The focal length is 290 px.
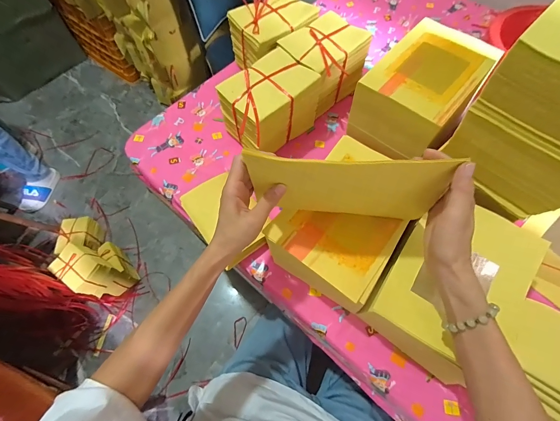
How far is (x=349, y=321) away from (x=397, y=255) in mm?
136

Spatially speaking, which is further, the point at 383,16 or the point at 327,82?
the point at 383,16

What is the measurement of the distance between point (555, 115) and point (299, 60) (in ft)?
1.342

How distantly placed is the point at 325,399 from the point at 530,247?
17.93 inches

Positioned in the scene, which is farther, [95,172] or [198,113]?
[95,172]

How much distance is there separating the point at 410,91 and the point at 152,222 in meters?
1.233

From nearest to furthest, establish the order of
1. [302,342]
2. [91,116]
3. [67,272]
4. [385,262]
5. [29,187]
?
[385,262]
[302,342]
[67,272]
[29,187]
[91,116]

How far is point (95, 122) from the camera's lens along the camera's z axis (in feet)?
5.093

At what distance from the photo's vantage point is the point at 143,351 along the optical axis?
0.323 m

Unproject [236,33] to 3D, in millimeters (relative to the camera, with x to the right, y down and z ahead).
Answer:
(-95, -382, 624)

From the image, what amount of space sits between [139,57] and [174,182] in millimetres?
1174

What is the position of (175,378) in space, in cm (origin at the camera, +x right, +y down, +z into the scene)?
(-39.3, 62.9, 108.3)

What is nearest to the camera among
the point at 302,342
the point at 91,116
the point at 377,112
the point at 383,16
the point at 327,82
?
the point at 377,112

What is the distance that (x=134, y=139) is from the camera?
2.041ft

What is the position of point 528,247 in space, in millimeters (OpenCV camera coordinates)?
(354, 52, 412)

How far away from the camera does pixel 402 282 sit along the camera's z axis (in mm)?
398

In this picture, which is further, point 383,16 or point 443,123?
point 383,16

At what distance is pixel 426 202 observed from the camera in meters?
0.360

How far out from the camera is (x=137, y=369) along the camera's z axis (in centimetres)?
31.8

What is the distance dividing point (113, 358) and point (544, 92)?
0.553 metres

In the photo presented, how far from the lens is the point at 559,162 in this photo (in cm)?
34.0

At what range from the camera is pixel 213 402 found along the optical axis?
0.532m

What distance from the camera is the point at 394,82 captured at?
49.2cm
